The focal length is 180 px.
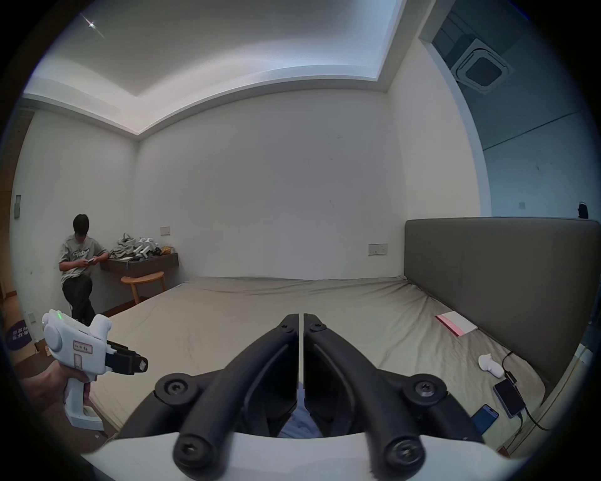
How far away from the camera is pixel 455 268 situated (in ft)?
2.276

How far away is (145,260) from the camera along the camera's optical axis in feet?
3.921

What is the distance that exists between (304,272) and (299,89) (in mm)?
1786

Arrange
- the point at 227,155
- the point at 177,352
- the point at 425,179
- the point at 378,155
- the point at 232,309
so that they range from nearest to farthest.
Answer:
the point at 177,352, the point at 232,309, the point at 425,179, the point at 378,155, the point at 227,155

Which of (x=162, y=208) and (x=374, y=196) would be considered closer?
(x=374, y=196)

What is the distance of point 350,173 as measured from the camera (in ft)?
4.570

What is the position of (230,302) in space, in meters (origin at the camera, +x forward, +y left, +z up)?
(1.035, 0.448, -0.397)

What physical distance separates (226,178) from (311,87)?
1234 mm

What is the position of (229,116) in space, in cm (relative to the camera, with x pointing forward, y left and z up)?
(144.7, 72.6, 127.7)

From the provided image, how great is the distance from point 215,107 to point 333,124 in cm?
130.5

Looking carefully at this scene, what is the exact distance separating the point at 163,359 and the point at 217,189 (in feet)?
4.761

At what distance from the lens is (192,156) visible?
4.977ft

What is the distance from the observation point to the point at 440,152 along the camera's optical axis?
800mm

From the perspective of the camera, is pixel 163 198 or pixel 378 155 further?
pixel 163 198

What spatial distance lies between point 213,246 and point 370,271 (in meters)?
1.451

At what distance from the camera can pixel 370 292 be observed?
3.682 feet

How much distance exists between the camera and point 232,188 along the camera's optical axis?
4.925 ft

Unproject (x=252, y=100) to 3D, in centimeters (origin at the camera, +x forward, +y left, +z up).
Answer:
(141.4, 49.6, 143.9)

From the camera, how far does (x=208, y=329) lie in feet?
2.344

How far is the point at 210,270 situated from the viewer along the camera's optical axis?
1.594m

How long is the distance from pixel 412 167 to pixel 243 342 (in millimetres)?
1636

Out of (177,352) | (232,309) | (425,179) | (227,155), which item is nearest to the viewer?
(177,352)

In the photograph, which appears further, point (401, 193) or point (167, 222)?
point (167, 222)
